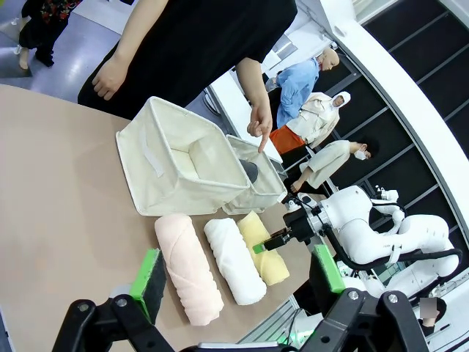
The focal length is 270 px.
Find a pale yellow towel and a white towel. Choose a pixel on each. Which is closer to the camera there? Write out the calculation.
Pale yellow towel: pixel (271, 267), depth ≈ 69.3 cm
White towel: pixel (237, 267), depth ≈ 57.1 cm
Depths: 57.1 < 69.3
Closer: white towel
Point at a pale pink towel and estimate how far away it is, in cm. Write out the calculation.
Position in the image: (185, 257)
Opposite edges: (170, 276), (207, 261)
Size in the image = sqrt((207 - 170)^2 + (276 - 261)^2) = 40 px
Real size ≈ 7.4 cm
Distance = focal length * real size / size in the image = 270 * 7.4 / 40 = 50.0 cm
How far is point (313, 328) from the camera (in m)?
0.915
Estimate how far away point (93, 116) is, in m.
0.539
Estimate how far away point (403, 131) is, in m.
3.565
